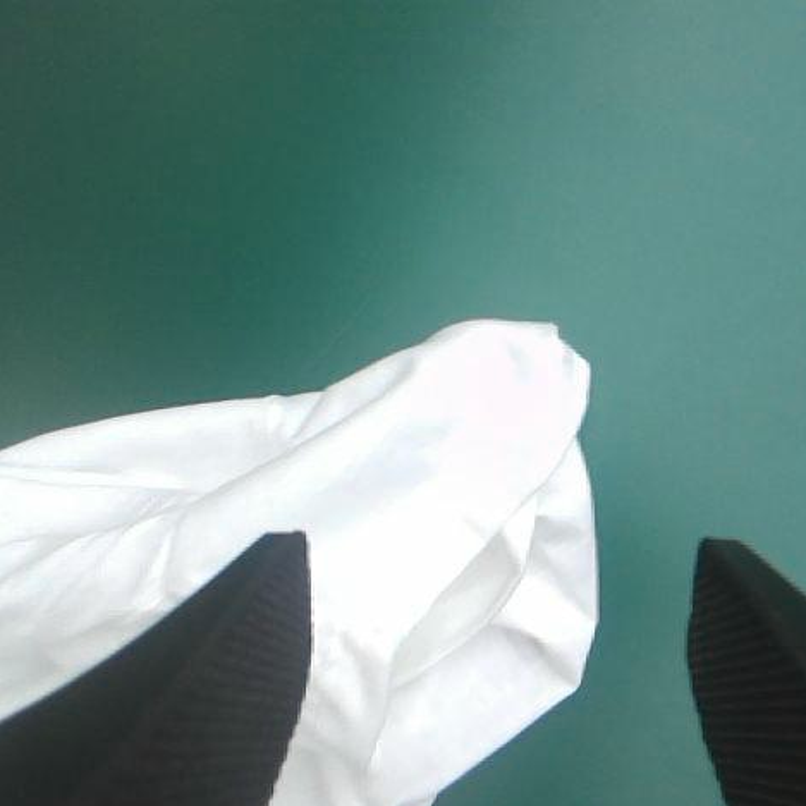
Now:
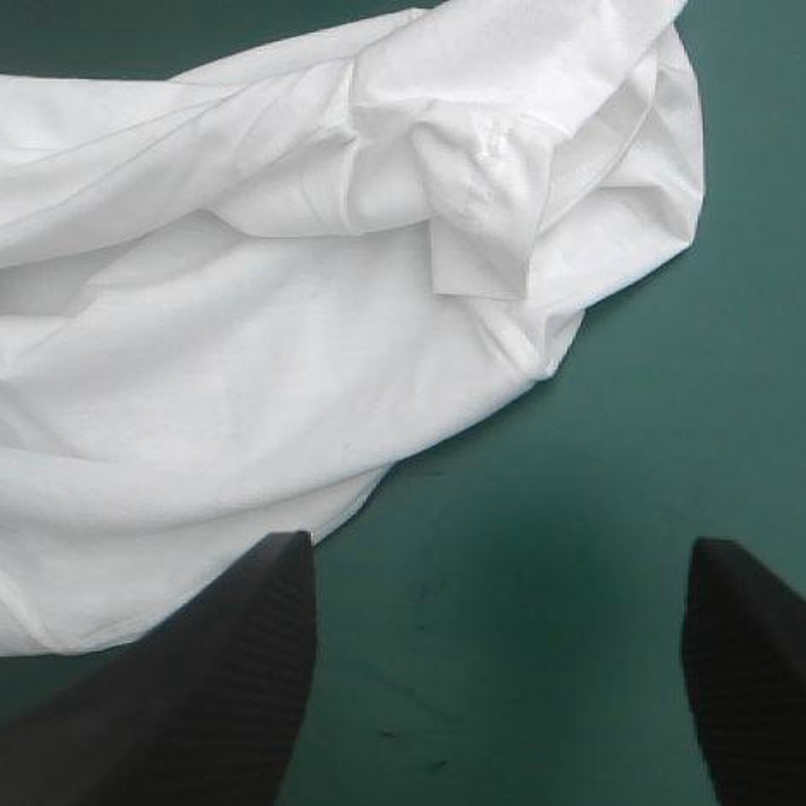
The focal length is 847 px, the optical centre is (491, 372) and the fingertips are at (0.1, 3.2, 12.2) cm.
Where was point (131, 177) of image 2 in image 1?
out of view
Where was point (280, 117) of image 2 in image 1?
[86, 598]
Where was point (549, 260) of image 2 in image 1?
[412, 709]
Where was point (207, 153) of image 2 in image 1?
[8, 618]
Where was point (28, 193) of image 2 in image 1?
out of view
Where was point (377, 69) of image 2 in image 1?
[197, 547]
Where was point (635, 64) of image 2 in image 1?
[507, 519]
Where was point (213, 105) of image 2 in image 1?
[9, 573]
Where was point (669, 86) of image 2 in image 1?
[552, 526]
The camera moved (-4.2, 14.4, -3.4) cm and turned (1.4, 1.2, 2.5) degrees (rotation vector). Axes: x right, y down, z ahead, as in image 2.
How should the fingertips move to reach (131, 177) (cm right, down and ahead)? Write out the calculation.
Match in image 1: out of view, so can't triangulate
Depth by eye ≈ 26.6 cm
Right of the camera = (x - centre x) × depth / focal length = (131 - 491) × 26.6 / 847 = -11.3 cm
Down from the camera = (y - centre y) × depth / focal length = (177 - 372) × 26.6 / 847 = -6.1 cm
Offset = (right, down, depth) - fingertips = (-11.3, -6.1, 26.6) - (0.1, 3.2, 12.2) = (-11.4, -9.3, 14.4) cm
If I closed now, would that point be between the fingertips? no
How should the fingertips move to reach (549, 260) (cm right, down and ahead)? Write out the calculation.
Match in image 1: (412, 709)
Lens distortion: small
With the camera's turn undone = (412, 709) rotated by (-1.4, -1.2, -2.5) degrees = (409, 737)
Disparity in y = 737 - 260 = 477 px
Pixels from centre = 737 - 372 = 365 px
Depth = (focal length × move down - pixels from centre × move ahead) / disparity = (847 × 14.4 - 365 × (-3.4)) / 477 = (12196.8 - (-1241)) / 477 = 13437.8 / 477 = 28.2 cm
Right of the camera = (x - centre x) × depth / focal length = (549 - 491) × 28.2 / 847 = 1.9 cm
Down from the camera = (y - centre y) × depth / focal length = (260 - 372) × 28.2 / 847 = -3.7 cm
Offset = (right, down, depth) - fingertips = (1.9, -3.7, 28.2) - (0.1, 3.2, 12.2) = (1.8, -6.9, 16.0) cm
If I closed now, would that point be between the fingertips? no
